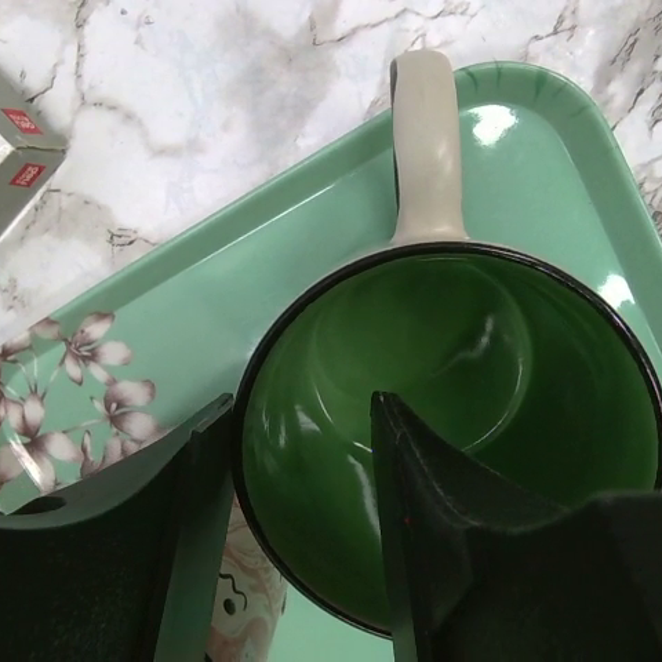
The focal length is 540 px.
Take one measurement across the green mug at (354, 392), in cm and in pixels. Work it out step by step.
Actual size ~ 8.7 cm
Opposite edges: (234, 474), (546, 262)
Size in pixels = sqrt((546 - 234)**2 + (474 - 262)**2) = 377 px
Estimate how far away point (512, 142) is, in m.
0.212
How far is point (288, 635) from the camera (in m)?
0.268
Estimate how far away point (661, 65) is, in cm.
20.5
